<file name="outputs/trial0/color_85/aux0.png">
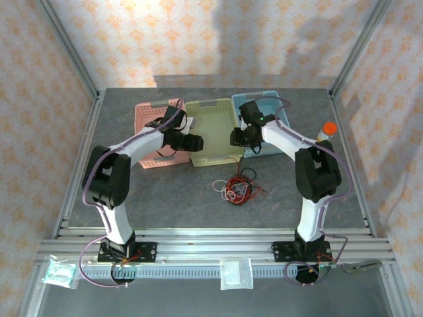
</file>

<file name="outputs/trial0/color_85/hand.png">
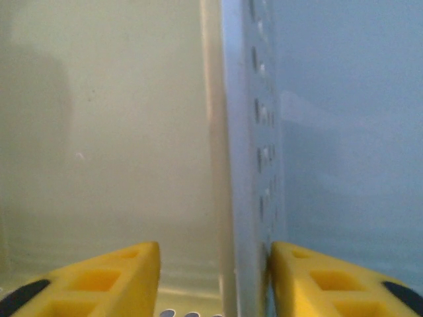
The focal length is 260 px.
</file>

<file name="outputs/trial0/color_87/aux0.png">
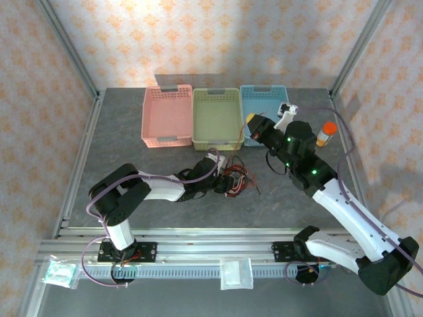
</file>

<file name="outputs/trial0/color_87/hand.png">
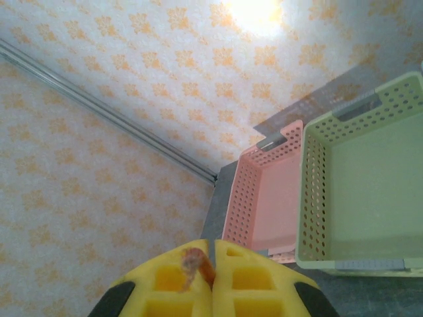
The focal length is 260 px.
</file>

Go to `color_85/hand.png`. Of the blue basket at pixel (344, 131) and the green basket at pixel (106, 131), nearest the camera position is the blue basket.
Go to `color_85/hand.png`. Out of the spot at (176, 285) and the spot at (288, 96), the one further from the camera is the spot at (176, 285).
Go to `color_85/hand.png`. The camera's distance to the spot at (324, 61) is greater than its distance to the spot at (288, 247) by 2.0 in.
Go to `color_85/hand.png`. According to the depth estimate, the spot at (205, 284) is 6.3 in from the camera.
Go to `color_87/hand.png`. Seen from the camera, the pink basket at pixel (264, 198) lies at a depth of 25.8 in.
